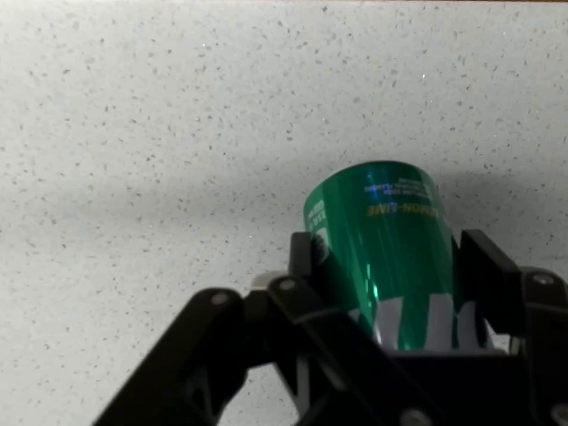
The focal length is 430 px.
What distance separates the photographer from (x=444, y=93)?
25.5 cm

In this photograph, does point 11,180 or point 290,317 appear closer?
point 290,317

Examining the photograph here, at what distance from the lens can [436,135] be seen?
0.26 m

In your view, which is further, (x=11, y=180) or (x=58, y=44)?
(x=11, y=180)

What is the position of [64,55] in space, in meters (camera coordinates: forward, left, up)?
(0.251, 0.124, 0.089)

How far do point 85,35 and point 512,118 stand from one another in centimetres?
25.6

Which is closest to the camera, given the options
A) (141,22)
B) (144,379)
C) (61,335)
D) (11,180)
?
(144,379)

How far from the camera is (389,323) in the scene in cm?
12.7

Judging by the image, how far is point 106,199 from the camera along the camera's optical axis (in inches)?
10.90

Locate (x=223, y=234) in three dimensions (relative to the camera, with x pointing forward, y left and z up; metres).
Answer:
(0.283, 0.039, -0.014)

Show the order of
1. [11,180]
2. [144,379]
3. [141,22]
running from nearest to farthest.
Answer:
[144,379] < [141,22] < [11,180]

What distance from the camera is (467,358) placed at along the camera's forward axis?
9.2cm

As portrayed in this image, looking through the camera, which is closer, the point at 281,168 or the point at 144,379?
the point at 144,379

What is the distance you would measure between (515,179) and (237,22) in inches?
7.78

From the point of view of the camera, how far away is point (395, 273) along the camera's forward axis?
134mm

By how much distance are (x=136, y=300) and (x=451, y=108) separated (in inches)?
9.42

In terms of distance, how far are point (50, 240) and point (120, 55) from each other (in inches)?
4.94

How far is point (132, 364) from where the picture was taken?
0.31m

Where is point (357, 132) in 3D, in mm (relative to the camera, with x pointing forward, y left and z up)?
(263, -45, 49)

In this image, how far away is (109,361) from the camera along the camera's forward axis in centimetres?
31.3

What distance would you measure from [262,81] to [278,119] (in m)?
0.02

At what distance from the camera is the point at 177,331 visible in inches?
4.05

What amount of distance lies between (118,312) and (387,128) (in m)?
0.22
